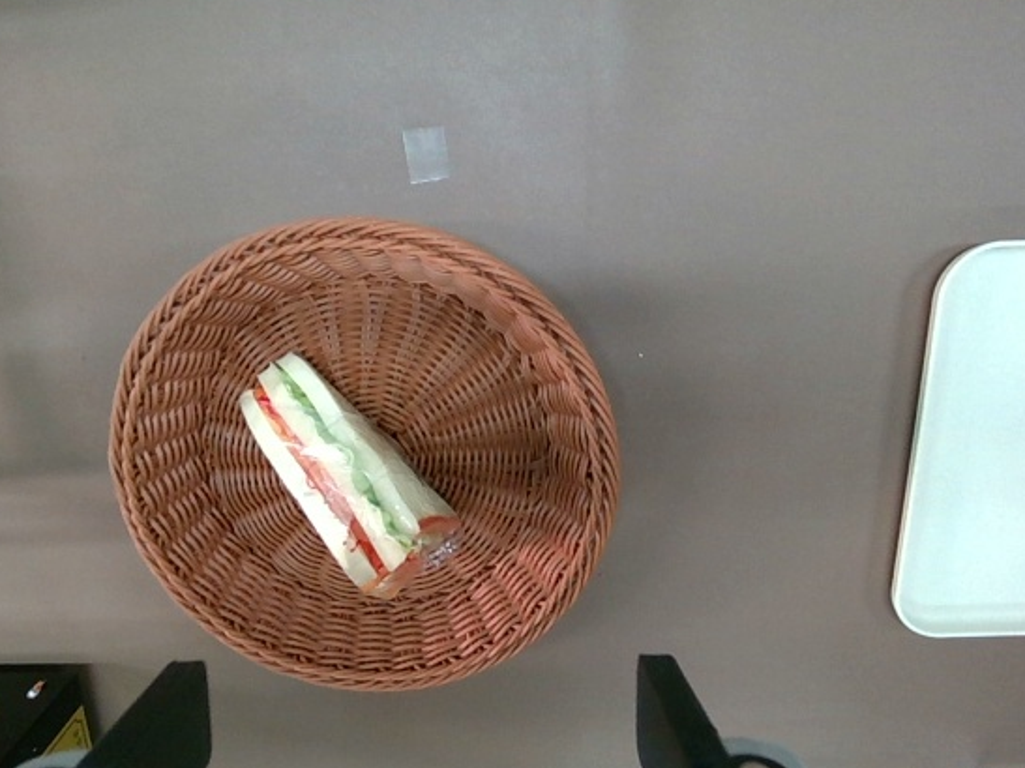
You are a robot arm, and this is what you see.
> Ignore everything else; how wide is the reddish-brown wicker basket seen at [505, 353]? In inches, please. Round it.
I'd estimate 12 inches.
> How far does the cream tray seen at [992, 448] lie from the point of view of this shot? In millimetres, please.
It's 461 millimetres away.
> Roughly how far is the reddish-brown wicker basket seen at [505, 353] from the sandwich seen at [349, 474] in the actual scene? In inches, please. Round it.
About 5 inches.
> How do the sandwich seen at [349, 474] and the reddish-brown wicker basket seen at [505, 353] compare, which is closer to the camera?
It's the sandwich.
